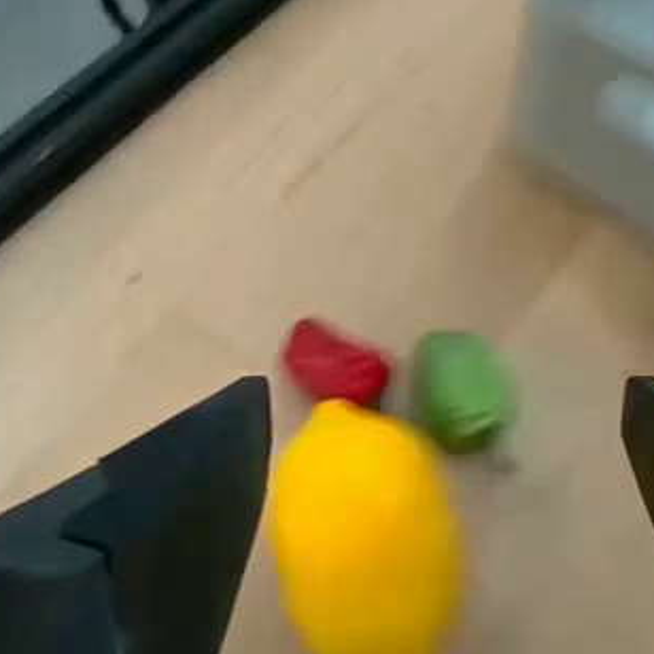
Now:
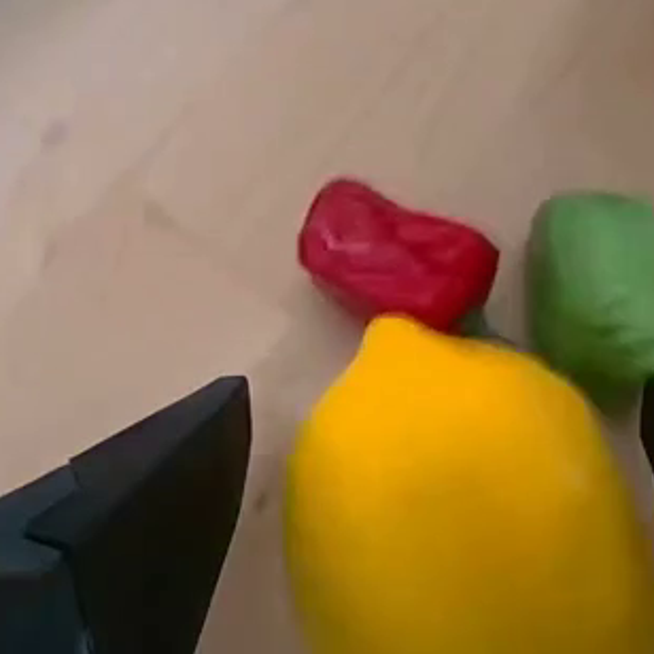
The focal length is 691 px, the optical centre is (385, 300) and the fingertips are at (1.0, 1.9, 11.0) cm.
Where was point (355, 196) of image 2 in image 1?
[314, 330]
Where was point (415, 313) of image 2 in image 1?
[344, 397]
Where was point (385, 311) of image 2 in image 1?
[326, 397]
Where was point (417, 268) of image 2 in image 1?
[346, 374]
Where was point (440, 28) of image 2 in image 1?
[371, 221]
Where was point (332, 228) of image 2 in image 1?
[300, 347]
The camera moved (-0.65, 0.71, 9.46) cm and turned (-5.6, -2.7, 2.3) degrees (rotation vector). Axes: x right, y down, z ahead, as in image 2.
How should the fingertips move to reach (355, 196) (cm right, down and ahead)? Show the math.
Match in image 1: (314, 330)
Lens distortion: small
Corrected for the turn = (314, 330) rotated by (5.6, 2.7, -2.3) degrees = (347, 265)
Disparity in y = 265 - 196 = 69 px
Pixels from centre = 265 - 300 = -35 px
Depth = (focal length * move down - pixels from centre * move ahead) / disparity = (691 * 0.71 - (-35) * 9.46) / 69 = (490.61 - (-331.1)) / 69 = 821.71 / 69 = 11.9 cm
Right of the camera = (x - centre x) * depth / focal length = (355 - 385) * 11.9 / 691 = -0.5 cm
Down from the camera = (y - centre y) * depth / focal length = (196 - 300) * 11.9 / 691 = -1.8 cm
Offset = (right, down, depth) - fingertips = (-0.5, -1.8, 11.9) - (1.0, 1.9, 11.0) = (-1.5, -3.7, 0.9) cm
Between the fingers? no
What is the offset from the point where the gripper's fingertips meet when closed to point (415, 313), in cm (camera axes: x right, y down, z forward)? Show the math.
Match in image 1: (344, 397)
Lens distortion: small
Corrected for the turn = (344, 397) rotated by (5.6, 2.7, -2.3) degrees = (379, 330)
Disparity in x = 379 - 415 = -36 px
Pixels from centre = 379 - 385 = -6 px
Depth = (focal length * move right - pixels from centre * move ahead) / disparity = (691 * (-0.65) - (-6) * 9.46) / (-36) = (-449.15 - (-56.76)) / (-36) = -392.39 / (-36) = 10.9 cm
Right of the camera = (x - centre x) * depth / focal length = (415 - 385) * 10.9 / 691 = 0.5 cm
Down from the camera = (y - centre y) * depth / focal length = (313 - 300) * 10.9 / 691 = 0.2 cm
Offset = (right, down, depth) - fingertips = (0.5, 0.2, 10.9) - (1.0, 1.9, 11.0) = (-0.5, -1.7, -0.1) cm
Between the fingers? maybe
